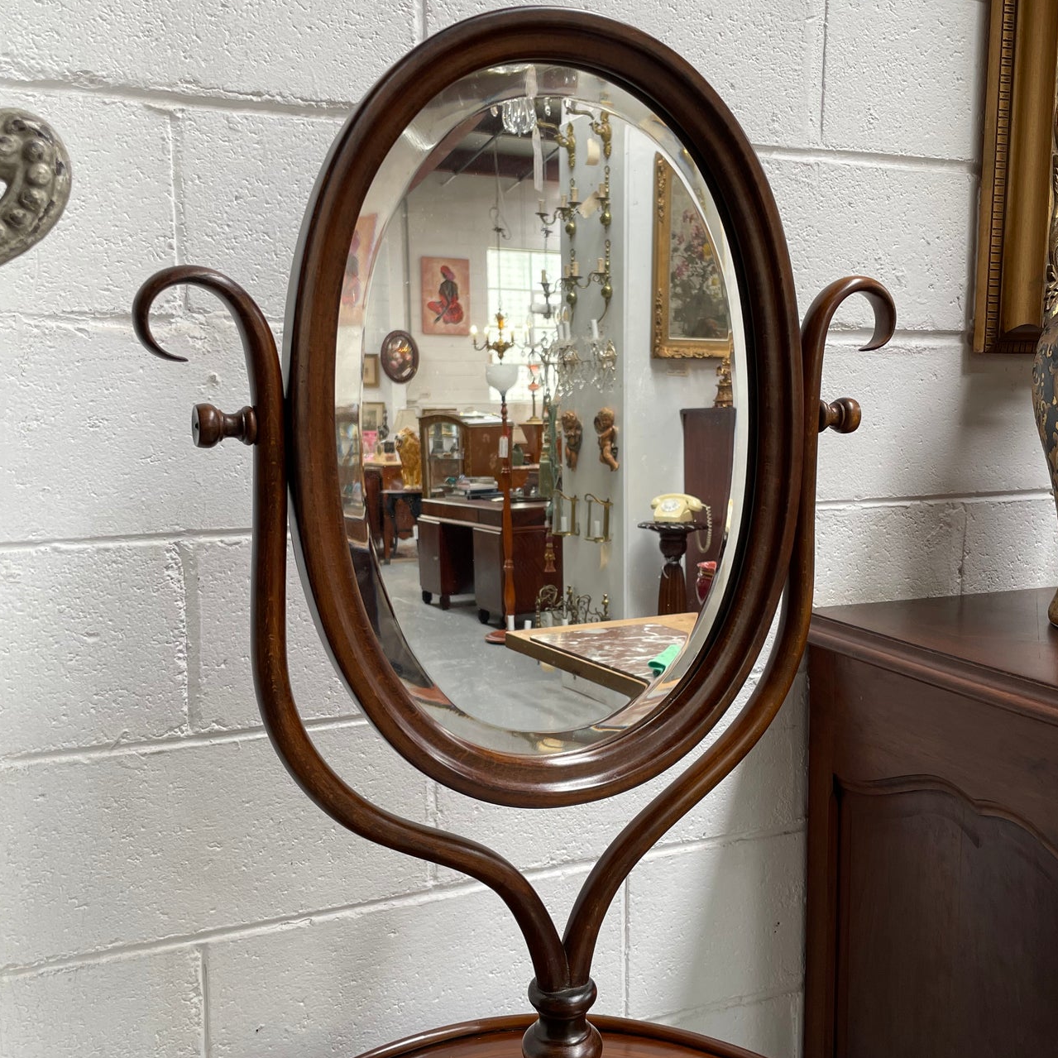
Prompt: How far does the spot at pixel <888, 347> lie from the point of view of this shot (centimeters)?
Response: 121.5

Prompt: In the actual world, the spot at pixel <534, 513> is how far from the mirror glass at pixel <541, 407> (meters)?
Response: 0.062

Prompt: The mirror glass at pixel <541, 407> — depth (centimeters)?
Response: 86.2

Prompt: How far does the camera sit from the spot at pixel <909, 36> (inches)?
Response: 47.0

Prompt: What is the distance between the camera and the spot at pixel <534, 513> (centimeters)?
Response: 87.7

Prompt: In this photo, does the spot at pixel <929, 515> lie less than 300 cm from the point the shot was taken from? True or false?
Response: true

